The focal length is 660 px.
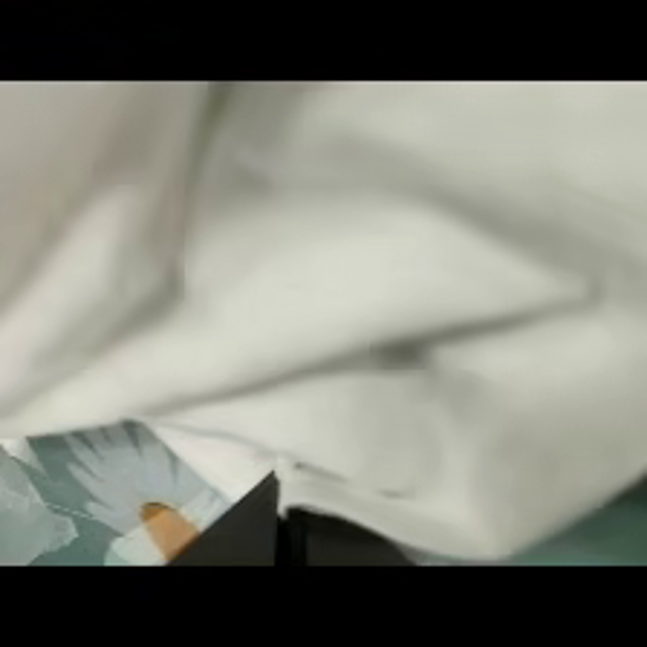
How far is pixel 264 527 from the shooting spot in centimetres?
15.1

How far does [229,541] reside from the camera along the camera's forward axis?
0.465ft
